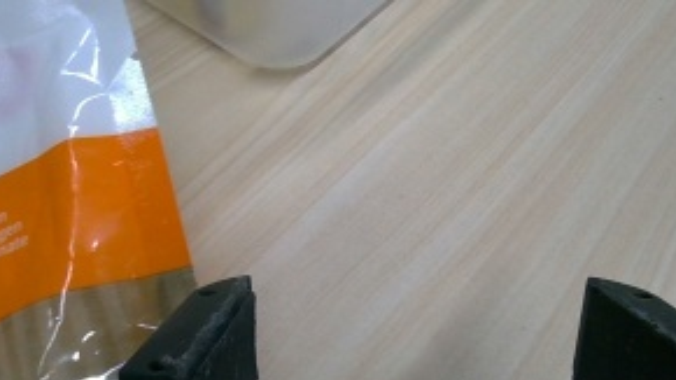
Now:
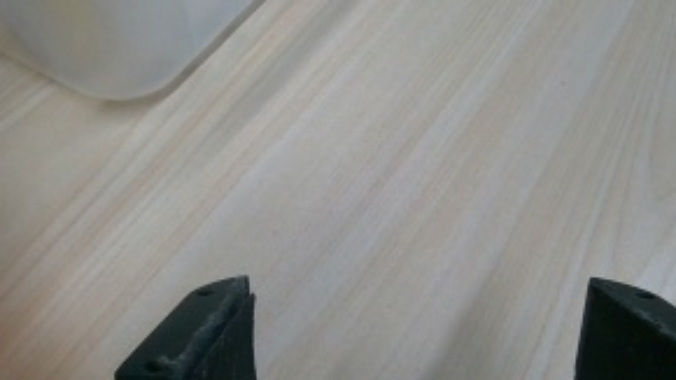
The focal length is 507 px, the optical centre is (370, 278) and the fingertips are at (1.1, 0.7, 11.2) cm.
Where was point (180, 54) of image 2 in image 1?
[323, 36]
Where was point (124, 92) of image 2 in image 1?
[275, 61]
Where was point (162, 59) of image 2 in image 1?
[307, 38]
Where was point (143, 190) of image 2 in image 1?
[285, 148]
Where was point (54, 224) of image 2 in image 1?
[208, 169]
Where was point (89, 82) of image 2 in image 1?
[247, 48]
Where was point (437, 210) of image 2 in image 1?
[544, 197]
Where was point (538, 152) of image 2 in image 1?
[637, 156]
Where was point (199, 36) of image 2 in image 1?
[339, 22]
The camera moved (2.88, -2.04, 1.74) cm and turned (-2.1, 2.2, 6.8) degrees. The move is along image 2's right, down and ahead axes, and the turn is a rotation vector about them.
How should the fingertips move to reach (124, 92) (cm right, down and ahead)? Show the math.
Match in image 1: (275, 61)
Lens distortion: small
With the camera's turn undone = (275, 61) rotated by (2.1, -2.2, -6.8) degrees = (226, 51)
Shift in x = 226 - 124 = 102 px
Pixels from centre = 226 - 370 = -144 px
Depth = (focal length * move right - pixels from centre * move ahead) / shift = (507 * 2.88 - (-144) * 1.74) / 102 = (1460.16 - (-250.56)) / 102 = 1710.72 / 102 = 16.8 cm
Right of the camera = (x - centre x) * depth / focal length = (124 - 370) * 16.8 / 507 = -8.2 cm
Down from the camera = (y - centre y) * depth / focal length = (92 - 278) * 16.8 / 507 = -6.2 cm
From the fingertips = (right, down, depth) - fingertips = (-8.2, -6.2, 16.8) - (1.1, 0.7, 11.2) = (-9.3, -6.9, 5.6) cm
Between the fingers? no
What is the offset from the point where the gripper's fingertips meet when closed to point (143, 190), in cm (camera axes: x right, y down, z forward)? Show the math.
Match in image 1: (285, 148)
Lens distortion: small
With the camera's turn undone = (285, 148) rotated by (2.1, -2.2, -6.8) degrees = (248, 139)
Shift in x = 248 - 143 = 105 px
Pixels from centre = 248 - 370 = -122 px
Depth = (focal length * move right - pixels from centre * move ahead) / shift = (507 * 2.88 - (-122) * 1.74) / 105 = (1460.16 - (-212.28)) / 105 = 1672.44 / 105 = 15.9 cm
Right of the camera = (x - centre x) * depth / focal length = (143 - 370) * 15.9 / 507 = -7.1 cm
Down from the camera = (y - centre y) * depth / focal length = (190 - 278) * 15.9 / 507 = -2.8 cm
From the fingertips = (right, down, depth) - fingertips = (-7.1, -2.8, 15.9) - (1.1, 0.7, 11.2) = (-8.2, -3.5, 4.7) cm
Between the fingers? no
